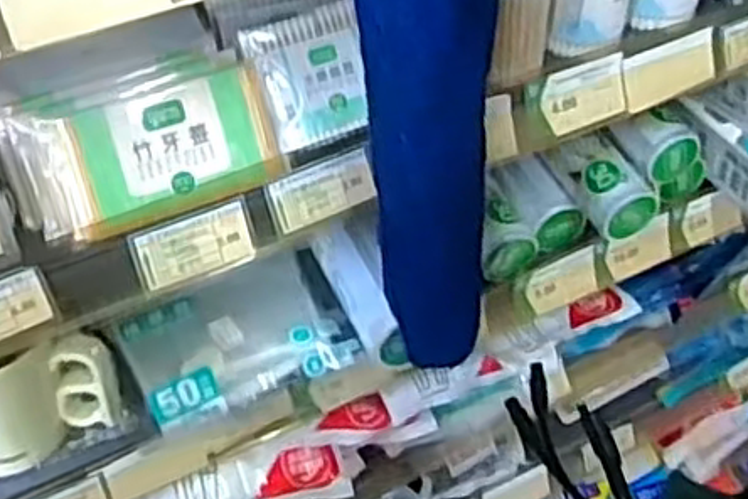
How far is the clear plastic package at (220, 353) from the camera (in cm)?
64.1
